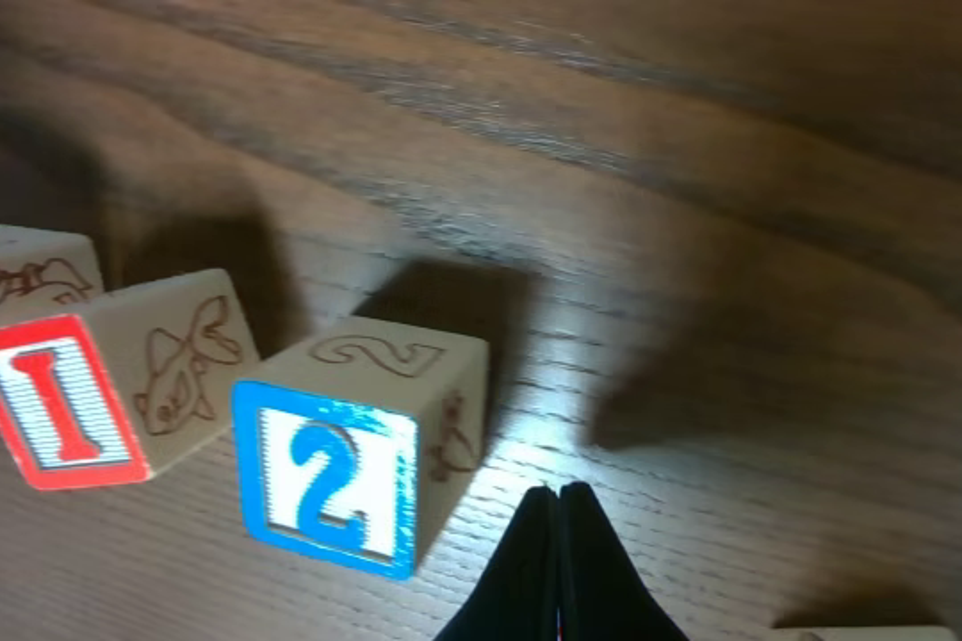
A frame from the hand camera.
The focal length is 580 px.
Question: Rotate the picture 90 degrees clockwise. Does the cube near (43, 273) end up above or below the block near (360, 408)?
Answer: above

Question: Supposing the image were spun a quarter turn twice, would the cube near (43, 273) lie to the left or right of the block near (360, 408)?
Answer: right

